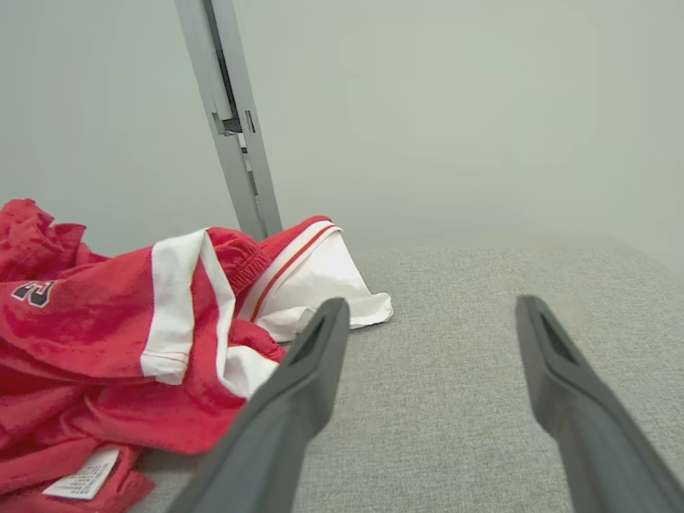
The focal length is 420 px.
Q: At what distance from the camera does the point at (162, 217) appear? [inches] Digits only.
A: 32.6
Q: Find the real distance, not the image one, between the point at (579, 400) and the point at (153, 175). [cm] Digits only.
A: 82.9
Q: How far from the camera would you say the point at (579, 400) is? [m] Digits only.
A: 0.070
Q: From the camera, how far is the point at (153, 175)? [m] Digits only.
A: 0.796
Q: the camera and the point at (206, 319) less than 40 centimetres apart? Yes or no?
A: yes
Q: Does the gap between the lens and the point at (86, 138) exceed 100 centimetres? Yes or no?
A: no
